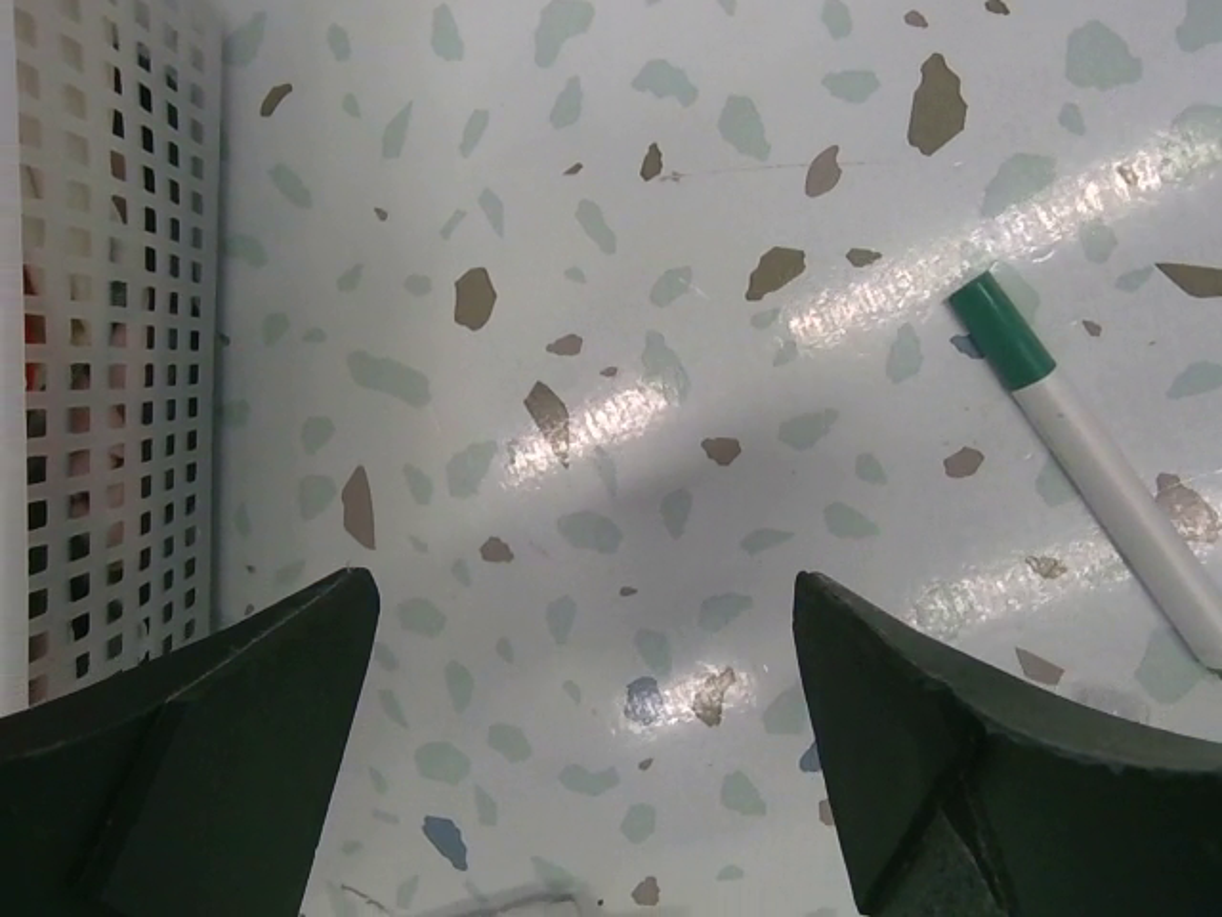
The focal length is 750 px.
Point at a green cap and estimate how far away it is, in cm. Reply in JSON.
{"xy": [1003, 335], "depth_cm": 19.0}
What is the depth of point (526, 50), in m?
0.220
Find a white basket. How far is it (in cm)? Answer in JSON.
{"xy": [117, 75], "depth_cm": 18.4}
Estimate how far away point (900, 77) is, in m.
0.197
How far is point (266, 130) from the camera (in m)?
0.243
